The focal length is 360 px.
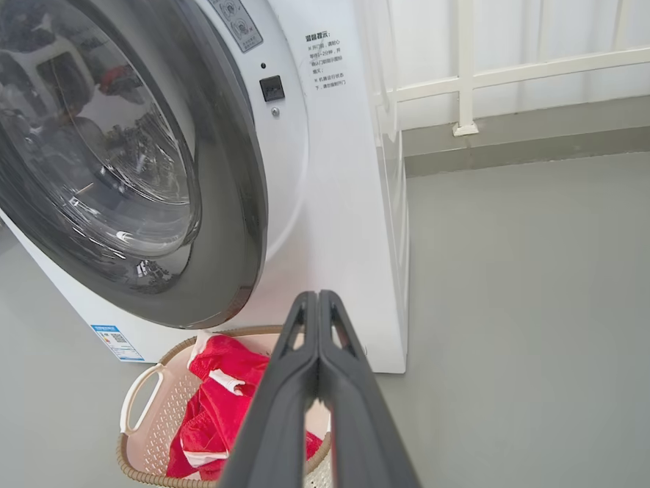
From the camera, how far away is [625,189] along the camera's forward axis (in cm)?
91.2

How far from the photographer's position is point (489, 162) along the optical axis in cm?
115.2

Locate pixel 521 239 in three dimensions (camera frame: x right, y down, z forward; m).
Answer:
(0.439, -0.011, 0.836)

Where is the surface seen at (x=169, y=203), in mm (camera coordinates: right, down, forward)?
(-221, -57, 506)

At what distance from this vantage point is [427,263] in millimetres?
831

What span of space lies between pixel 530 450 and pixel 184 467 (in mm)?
473

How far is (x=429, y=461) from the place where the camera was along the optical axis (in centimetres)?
47.9

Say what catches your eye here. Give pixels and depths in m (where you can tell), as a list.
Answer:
- basket [145,471]
- white railing [571,59]: 1.130 m

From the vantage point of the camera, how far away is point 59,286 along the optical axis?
2.054 ft

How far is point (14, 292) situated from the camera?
1.212 m

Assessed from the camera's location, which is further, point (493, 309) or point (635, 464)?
point (493, 309)

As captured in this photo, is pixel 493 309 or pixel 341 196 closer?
pixel 341 196

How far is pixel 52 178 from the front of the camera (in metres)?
0.489

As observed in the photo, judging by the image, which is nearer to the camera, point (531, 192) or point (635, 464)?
point (635, 464)

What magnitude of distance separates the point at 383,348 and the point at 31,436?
717 millimetres

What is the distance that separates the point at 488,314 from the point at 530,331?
0.074 meters

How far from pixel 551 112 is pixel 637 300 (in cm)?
82.6

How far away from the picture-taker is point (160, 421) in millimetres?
507
